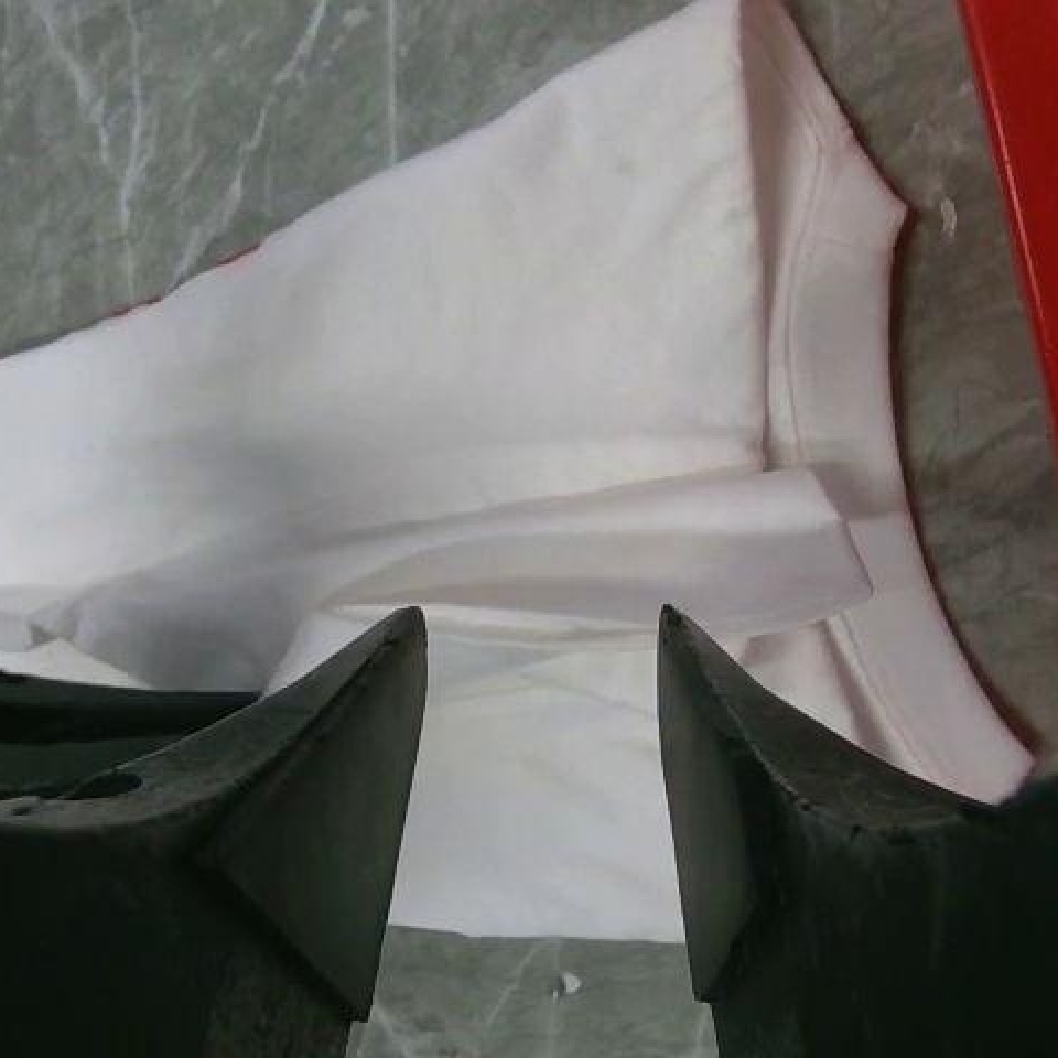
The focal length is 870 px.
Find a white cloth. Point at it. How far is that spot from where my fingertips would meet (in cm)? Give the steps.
Where the fingertips would meet: pixel (537, 632), depth ≈ 14.9 cm
White cloth: pixel (547, 386), depth ≈ 25.0 cm
Ahead = object depth - fingertip depth = 25.0 - 14.9 = 10.1 cm
Right of the fingertips ≈ -0.1 cm
Down from the fingertips ≈ -5.8 cm
Straight-line distance = √(ahead² + right² + down²) = √(10.1² + (-0.1)² + (-5.8)²) = 11.6 cm
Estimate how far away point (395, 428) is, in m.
0.27
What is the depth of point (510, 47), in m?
0.24
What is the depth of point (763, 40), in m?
0.21
